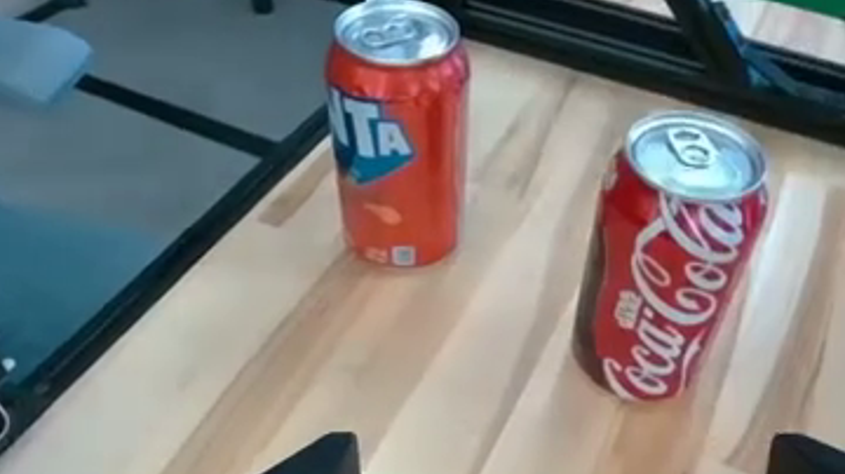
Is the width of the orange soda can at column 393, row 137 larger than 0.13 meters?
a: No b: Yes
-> a
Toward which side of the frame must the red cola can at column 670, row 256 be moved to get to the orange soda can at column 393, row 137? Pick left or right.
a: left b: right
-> a
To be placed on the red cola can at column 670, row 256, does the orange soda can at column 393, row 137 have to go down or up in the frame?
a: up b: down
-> b
